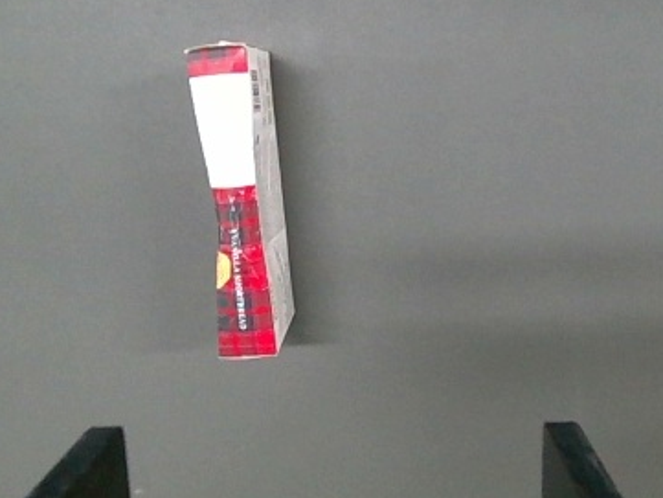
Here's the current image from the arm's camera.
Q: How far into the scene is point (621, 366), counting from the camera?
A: Approximately 22.0 in.
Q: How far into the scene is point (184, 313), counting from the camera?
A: Approximately 22.5 in.
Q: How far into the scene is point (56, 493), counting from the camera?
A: Approximately 4.7 in.
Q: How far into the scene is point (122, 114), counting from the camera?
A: Approximately 21.1 in.
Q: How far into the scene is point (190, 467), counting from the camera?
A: Approximately 23.7 in.
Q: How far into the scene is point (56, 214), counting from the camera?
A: Approximately 22.0 in.
